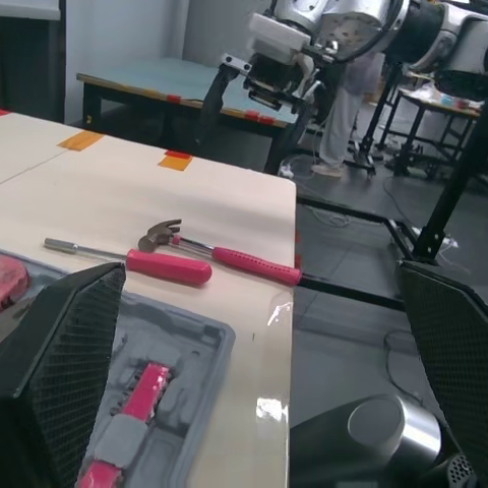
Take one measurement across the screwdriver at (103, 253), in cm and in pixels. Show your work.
True size ≈ 17.3 cm
Edges: (44, 242), (210, 275)
Size in pixels = √((210 − 44)² + (275 − 242)²) = 169 px
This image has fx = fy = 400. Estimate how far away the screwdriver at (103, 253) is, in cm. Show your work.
Depth = focal length × true size ÷ size in pixels = 400 × 17.3 ÷ 169 = 40.9 cm
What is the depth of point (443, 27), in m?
0.39
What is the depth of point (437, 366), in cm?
8.3
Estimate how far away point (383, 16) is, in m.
0.36
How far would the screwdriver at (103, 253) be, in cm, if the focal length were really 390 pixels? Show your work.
Depth = focal length × true size ÷ size in pixels = 390 × 17.3 ÷ 169 = 39.9 cm
